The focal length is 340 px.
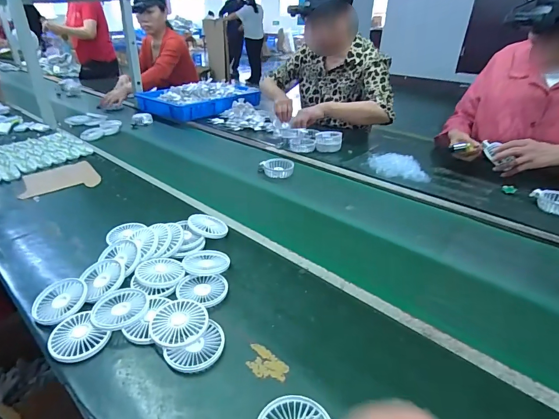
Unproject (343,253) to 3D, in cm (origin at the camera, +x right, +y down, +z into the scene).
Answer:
(14.1, 9.9, 78.6)

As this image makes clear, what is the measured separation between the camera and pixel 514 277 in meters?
0.67

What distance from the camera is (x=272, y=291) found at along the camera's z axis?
1.964ft

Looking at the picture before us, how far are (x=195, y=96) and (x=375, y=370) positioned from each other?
1.40 meters

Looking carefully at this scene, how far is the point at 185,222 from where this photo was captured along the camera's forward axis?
72.5 centimetres

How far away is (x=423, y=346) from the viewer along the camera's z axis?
50.8 cm

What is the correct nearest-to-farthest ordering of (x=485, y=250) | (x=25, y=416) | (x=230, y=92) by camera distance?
(x=485, y=250)
(x=25, y=416)
(x=230, y=92)

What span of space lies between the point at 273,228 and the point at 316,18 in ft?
2.59

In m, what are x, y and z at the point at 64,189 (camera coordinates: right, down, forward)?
(-0.599, -0.054, 0.906)

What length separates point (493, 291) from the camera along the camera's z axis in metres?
0.66

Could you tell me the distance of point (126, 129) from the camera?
137.0 centimetres

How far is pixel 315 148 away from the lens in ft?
3.91

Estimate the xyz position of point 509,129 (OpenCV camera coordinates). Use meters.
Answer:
(0.662, -0.232, 1.055)

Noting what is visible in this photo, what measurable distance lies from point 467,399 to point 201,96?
1.47 m

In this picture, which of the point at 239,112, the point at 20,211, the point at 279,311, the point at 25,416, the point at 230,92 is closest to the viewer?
the point at 279,311

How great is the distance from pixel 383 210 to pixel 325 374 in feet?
1.55

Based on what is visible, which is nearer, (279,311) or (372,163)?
(279,311)

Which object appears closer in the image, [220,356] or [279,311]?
[220,356]

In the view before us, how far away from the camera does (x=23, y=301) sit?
55.3 centimetres

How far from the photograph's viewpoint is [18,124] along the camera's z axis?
1.33m

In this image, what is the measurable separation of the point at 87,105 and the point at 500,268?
2280 mm

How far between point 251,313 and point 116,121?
48.34 inches

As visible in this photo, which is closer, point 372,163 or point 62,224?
point 62,224
